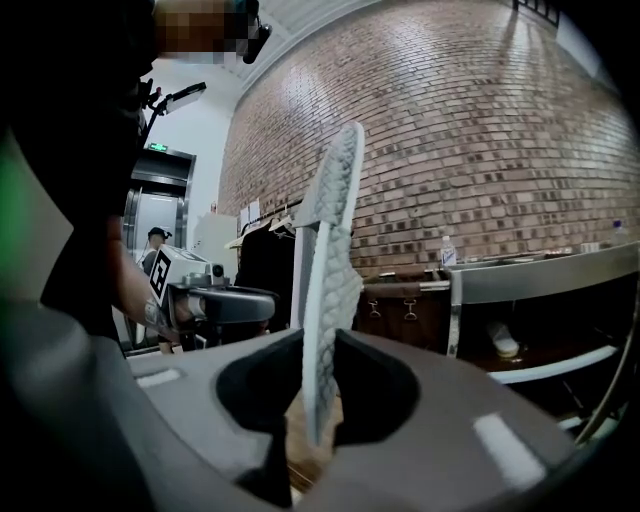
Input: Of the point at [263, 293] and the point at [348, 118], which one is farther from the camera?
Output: The point at [348, 118]
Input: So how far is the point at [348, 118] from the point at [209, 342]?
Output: 145.0 cm
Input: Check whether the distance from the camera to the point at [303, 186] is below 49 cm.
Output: No
